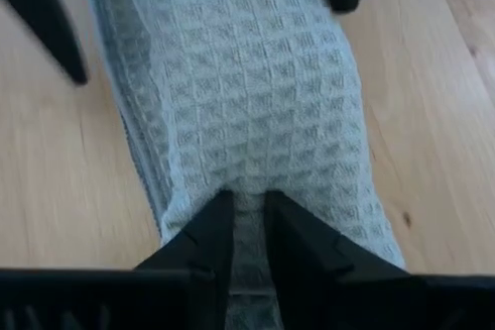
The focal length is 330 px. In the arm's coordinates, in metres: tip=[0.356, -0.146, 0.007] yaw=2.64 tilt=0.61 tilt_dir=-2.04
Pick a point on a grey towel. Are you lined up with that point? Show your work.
Grey towel: pixel (257, 108)
Spot straight below the gripper: (249, 208)
Error right in the picture: about 0.002 m
Error up in the picture: about 0.027 m
Picture right, in the arm's axes = (cos(yaw), sin(yaw)) = (cos(2.64), sin(2.64)) = (-0.877, 0.481)
Picture up, in the arm's axes = (-sin(yaw), cos(yaw)) = (-0.481, -0.877)
Move = error right * picture right + error up * picture up = 0.002 * (-0.877, 0.481) + 0.027 * (-0.481, -0.877) = (-0.015, -0.023) m
Target = tip + move = (0.356, -0.146) + (-0.015, -0.023) = (0.341, -0.169) m
Distance to move = sqrt((-0.015)^2 + (-0.023)^2) = 0.027 m
Lined up (within 0.02 m)? 0.027 >= 0.02, so no
